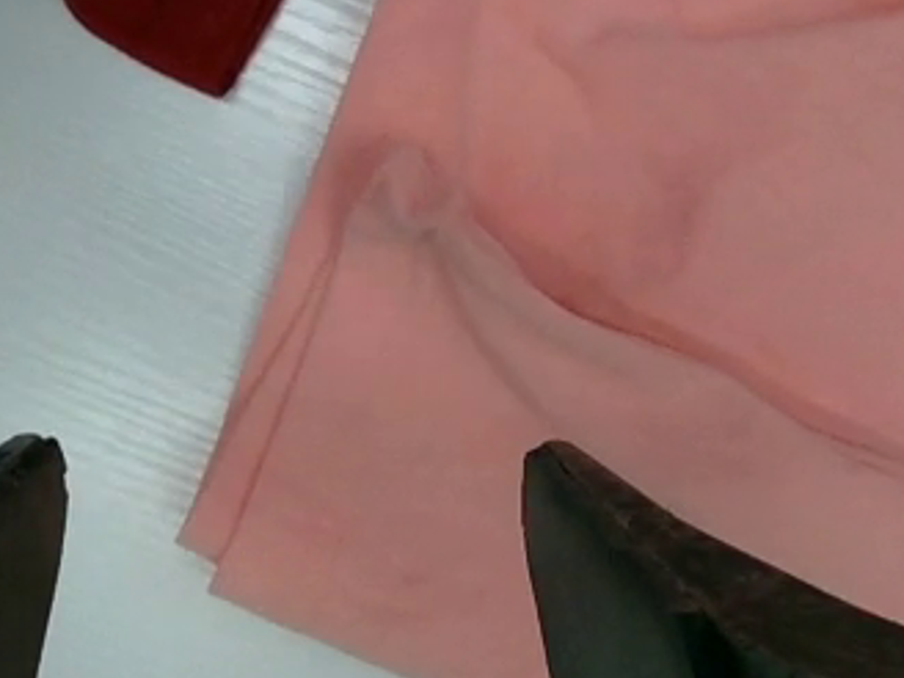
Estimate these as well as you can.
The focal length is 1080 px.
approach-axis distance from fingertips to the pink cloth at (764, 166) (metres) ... 0.107
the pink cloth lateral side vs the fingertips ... right
